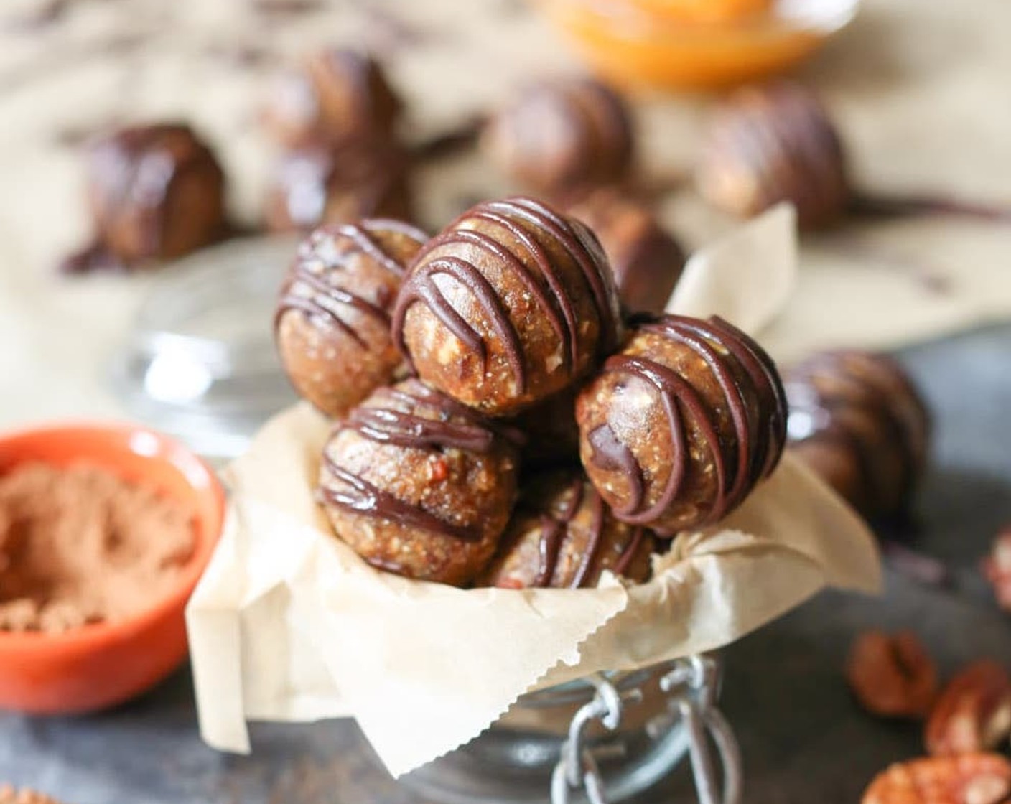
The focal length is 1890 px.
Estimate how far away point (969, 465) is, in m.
0.439
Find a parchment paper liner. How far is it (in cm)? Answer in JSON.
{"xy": [490, 638], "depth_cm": 29.9}
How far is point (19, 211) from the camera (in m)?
0.541
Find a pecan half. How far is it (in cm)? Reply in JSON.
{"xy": [892, 675], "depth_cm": 37.1}
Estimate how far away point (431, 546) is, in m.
0.307
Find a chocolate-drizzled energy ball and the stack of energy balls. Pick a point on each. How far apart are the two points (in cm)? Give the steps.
Chocolate-drizzled energy ball: pixel (507, 306), depth ≈ 29.5 cm
Stack of energy balls: pixel (515, 400), depth ≈ 30.1 cm
Gap across the image ≈ 1.5 cm
Depth gap = 30.1 - 29.5 = 0.6 cm
Total distance = √(gap across the image² + depth gap²) = √(1.5² + 0.6²) = 1.6 cm
